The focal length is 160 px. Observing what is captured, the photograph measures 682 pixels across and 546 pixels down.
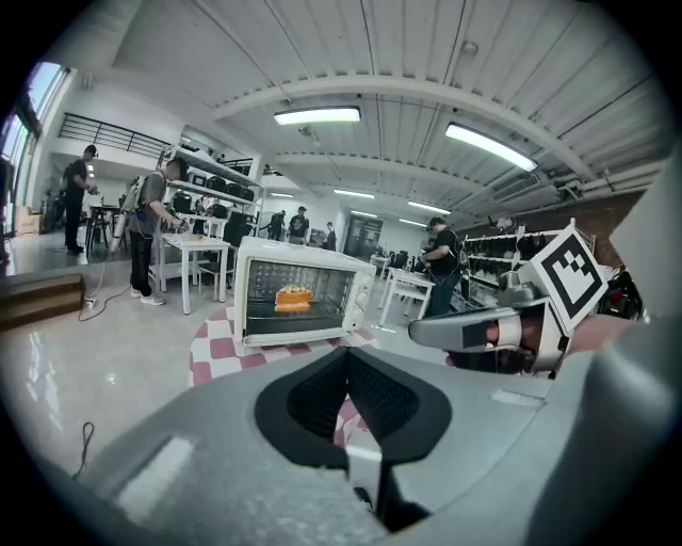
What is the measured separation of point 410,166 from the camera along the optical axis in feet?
9.350

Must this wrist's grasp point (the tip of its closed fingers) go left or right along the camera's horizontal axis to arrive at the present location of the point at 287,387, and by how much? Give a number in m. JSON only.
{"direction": "left", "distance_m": 0.031}

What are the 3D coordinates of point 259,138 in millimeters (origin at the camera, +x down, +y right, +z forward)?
(-2647, -1699, 2551)

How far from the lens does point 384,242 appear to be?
4652 mm

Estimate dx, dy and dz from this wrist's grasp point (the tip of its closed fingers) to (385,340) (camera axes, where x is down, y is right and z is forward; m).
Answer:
(0.840, 0.510, 1.703)

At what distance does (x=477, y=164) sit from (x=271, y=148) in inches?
165.34

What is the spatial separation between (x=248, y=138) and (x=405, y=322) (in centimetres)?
450.4

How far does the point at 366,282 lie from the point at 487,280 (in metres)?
3.363

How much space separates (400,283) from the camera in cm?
243.3

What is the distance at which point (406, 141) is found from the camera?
2.135 meters

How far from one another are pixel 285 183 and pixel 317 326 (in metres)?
5.184

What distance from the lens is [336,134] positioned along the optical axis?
7.707 feet

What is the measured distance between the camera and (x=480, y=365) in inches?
4.02

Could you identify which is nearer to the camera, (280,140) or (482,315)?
(482,315)

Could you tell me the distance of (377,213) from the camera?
460.0 centimetres

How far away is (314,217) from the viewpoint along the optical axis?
471.4 cm

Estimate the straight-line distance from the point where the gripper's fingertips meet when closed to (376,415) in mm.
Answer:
51

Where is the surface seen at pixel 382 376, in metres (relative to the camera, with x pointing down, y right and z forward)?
(0.054, 0.019, 0.069)

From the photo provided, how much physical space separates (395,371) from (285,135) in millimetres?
3721

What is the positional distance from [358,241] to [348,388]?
469.3 centimetres

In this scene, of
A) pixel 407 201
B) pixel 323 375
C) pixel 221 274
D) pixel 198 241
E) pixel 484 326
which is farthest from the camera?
pixel 407 201

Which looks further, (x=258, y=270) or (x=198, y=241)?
(x=198, y=241)

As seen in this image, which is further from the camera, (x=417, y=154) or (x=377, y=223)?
(x=377, y=223)

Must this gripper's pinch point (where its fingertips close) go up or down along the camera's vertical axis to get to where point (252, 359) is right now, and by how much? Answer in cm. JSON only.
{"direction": "down", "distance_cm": 18.2}

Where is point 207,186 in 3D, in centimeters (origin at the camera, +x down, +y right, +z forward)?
(-122.3, -203.7, 184.7)

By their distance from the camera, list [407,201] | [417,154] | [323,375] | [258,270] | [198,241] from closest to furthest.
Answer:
[323,375]
[258,270]
[198,241]
[417,154]
[407,201]

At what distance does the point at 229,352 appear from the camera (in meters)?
0.336
